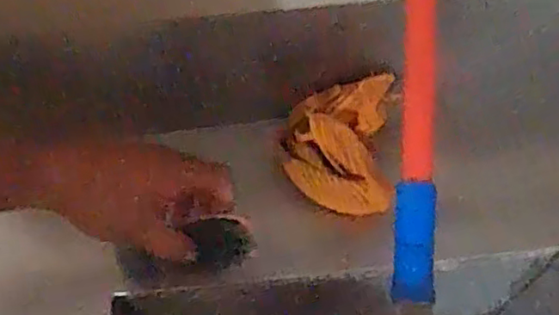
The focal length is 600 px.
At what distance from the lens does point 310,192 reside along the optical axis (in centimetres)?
63.7

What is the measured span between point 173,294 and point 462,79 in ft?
1.345

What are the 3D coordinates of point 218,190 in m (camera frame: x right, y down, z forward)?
(-0.069, 0.037, 0.665)

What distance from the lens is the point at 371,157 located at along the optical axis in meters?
0.620

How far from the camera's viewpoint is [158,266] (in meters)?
0.671

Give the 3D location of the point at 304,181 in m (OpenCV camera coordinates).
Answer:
(0.026, 0.025, 0.638)

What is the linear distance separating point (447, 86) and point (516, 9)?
11.3 cm

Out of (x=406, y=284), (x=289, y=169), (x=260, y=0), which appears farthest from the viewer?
(x=289, y=169)

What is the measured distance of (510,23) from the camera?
2.076 feet

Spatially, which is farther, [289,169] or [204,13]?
[289,169]

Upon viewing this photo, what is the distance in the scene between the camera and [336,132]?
24.80 inches

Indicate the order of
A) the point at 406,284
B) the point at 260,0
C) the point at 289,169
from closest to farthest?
the point at 406,284 → the point at 260,0 → the point at 289,169

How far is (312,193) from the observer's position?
637 mm

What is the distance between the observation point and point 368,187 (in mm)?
620

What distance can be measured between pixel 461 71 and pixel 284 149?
0.222 metres

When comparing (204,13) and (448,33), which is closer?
(204,13)

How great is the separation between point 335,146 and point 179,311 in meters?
0.259

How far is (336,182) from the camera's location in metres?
0.628

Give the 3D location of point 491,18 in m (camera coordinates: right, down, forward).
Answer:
(0.225, -0.148, 0.634)

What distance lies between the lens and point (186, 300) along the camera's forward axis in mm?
677

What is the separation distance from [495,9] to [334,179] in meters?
0.246

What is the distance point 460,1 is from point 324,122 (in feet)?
0.625

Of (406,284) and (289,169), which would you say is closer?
(406,284)
